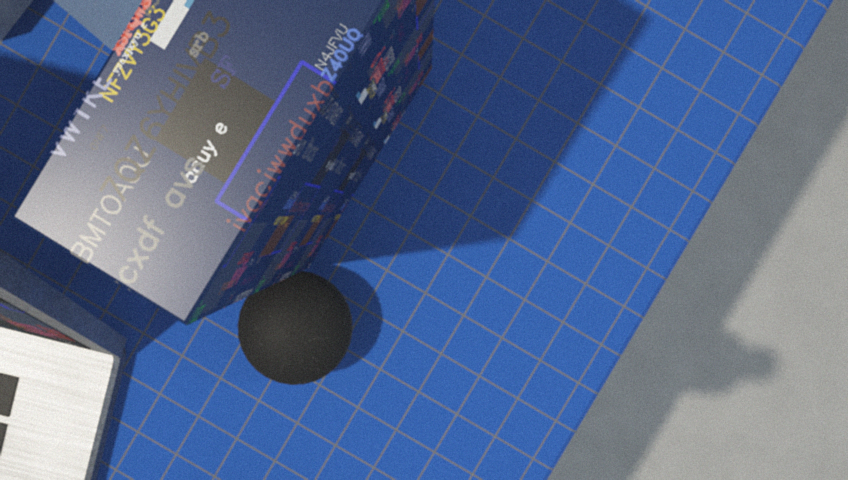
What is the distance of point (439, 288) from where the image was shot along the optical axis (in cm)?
37.7

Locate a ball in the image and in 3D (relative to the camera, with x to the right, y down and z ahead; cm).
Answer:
[295, 329], at (-4.6, 3.2, 33.5)

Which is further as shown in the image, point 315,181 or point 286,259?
point 286,259

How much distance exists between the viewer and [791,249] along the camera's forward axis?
4.237 ft

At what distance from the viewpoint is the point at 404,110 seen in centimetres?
36.9

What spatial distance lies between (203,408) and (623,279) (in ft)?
0.581

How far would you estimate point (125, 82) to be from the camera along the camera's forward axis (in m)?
0.182

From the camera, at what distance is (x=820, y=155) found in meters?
1.288

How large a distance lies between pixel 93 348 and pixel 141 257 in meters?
0.189

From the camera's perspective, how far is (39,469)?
36.8cm

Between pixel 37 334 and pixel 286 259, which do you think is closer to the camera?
pixel 286 259

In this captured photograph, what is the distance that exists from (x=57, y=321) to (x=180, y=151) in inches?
5.28

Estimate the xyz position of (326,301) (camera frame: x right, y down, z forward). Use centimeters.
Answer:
(-3.6, 2.2, 34.3)

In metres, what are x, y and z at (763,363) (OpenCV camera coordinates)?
(0.469, 0.171, 1.296)

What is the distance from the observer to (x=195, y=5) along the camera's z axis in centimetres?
18.2

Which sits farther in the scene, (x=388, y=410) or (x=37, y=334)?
(x=388, y=410)

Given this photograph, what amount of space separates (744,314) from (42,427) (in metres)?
1.100

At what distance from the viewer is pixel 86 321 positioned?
0.317 m
